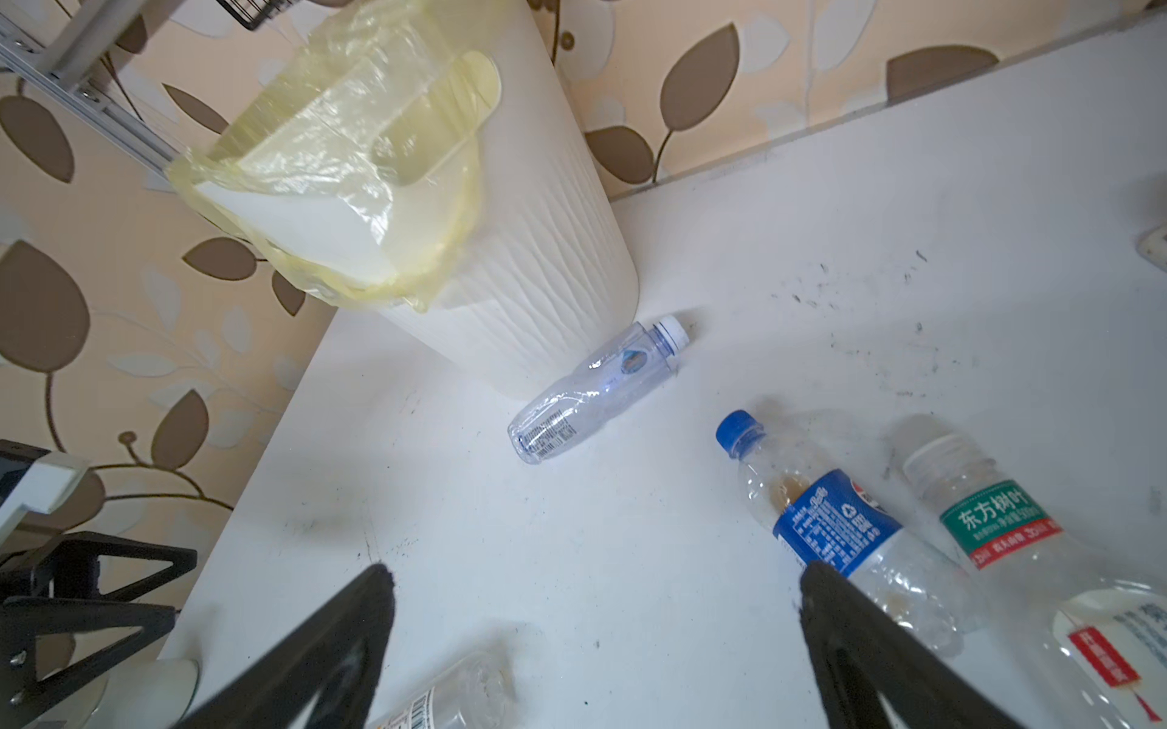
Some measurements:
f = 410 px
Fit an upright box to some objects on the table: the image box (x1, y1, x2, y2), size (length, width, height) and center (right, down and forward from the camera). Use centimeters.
clear plastic bottle: [508, 315, 689, 464], [17.7, 3.8, 5.6], [2.0, 2.8, 37.7] cm

